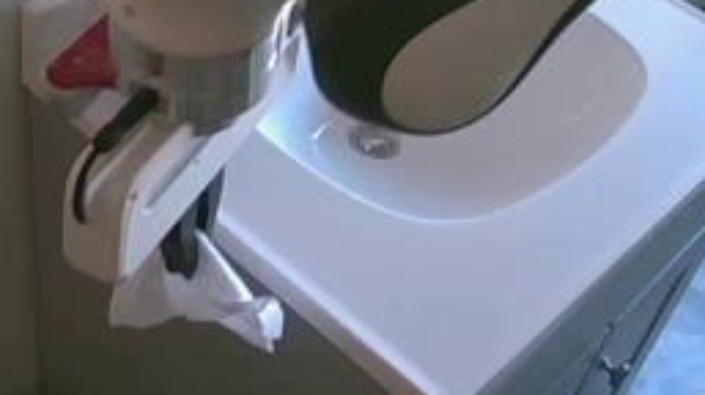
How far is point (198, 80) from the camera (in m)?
0.547
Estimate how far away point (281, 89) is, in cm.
68.4
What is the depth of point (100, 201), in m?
0.549
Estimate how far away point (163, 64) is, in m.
0.543
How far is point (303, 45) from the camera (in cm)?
67.4
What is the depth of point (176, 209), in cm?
61.0
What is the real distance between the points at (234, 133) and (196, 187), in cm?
4.3
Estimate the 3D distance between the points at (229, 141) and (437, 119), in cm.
19.5
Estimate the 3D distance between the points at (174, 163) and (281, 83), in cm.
12.1
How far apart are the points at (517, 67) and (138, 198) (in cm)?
20.4
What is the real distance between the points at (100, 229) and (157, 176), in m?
0.040
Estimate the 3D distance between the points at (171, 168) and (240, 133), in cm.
7.6
